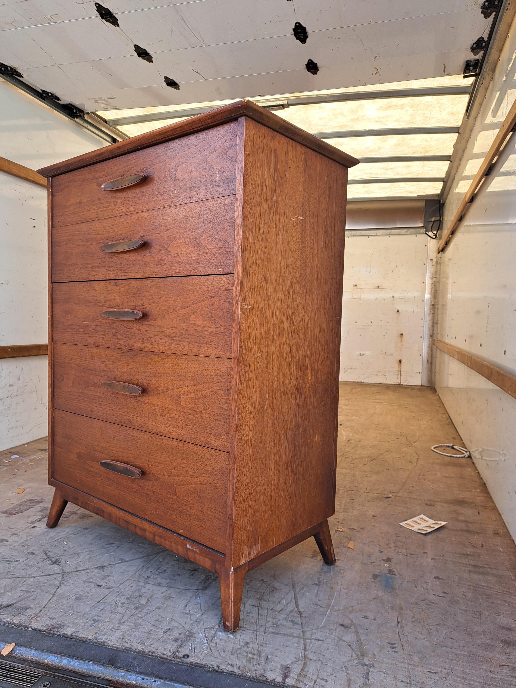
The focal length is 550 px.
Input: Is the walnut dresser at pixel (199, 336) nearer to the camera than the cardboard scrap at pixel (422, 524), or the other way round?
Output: walnut dresser
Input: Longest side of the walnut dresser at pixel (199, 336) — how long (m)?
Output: 1.116
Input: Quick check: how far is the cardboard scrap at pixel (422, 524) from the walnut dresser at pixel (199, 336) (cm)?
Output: 97.5
